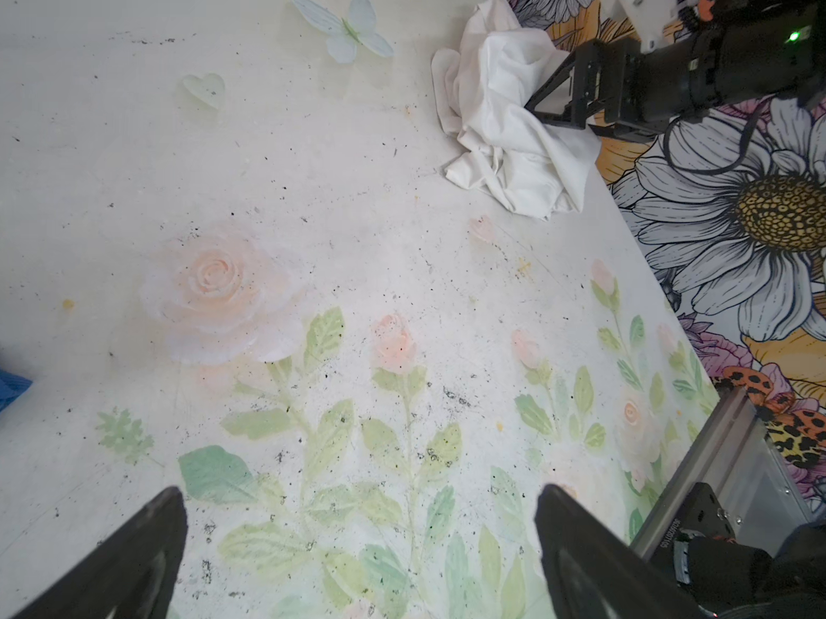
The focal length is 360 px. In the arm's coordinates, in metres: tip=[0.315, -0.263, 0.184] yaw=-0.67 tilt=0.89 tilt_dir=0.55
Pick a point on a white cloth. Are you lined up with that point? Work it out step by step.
White cloth: pixel (529, 162)
Spot straight below the gripper: (261, 473)
Offset right in the picture ≈ 0.262 m
Offset up in the picture ≈ 0.297 m
Picture right, in the arm's axes = (cos(yaw), sin(yaw)) = (cos(-0.67), sin(-0.67)) = (0.784, -0.621)
Picture up, in the arm's axes = (-sin(yaw), cos(yaw)) = (0.621, 0.784)
Move = offset right × picture right + offset up × picture up = 0.262 × (0.784, -0.621) + 0.297 × (0.621, 0.784) = (0.390, 0.070) m
Goal = tip + move = (0.315, -0.263) + (0.390, 0.070) = (0.705, -0.193) m
Distance to move = √(0.390² + 0.070²) = 0.396 m
Lined up (within 0.02 m)? 0.396 ≥ 0.02, so no
